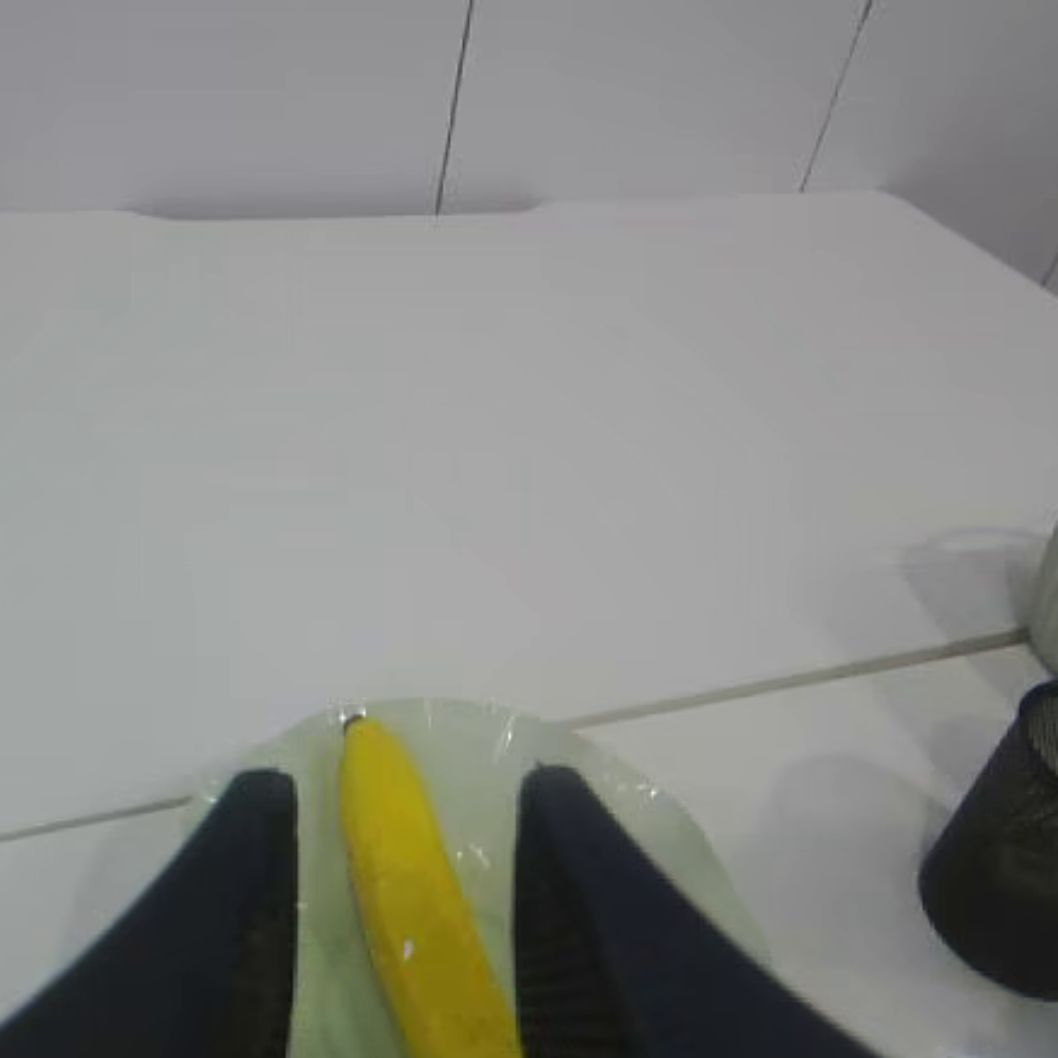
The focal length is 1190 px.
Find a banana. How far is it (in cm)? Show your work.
Pixel: (451, 1010)
Edges: (377, 966), (474, 929)
Apparent size = sqrt((474 - 377)**2 + (966 - 929)**2) = 104 px
Physical size ~ 3.8 cm
Depth = focal length * physical size / apparent size = 1190 * 3.8 / 104 = 43.5 cm
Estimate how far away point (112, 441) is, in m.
0.722
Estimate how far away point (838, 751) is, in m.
0.595
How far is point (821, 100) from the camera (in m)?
1.143
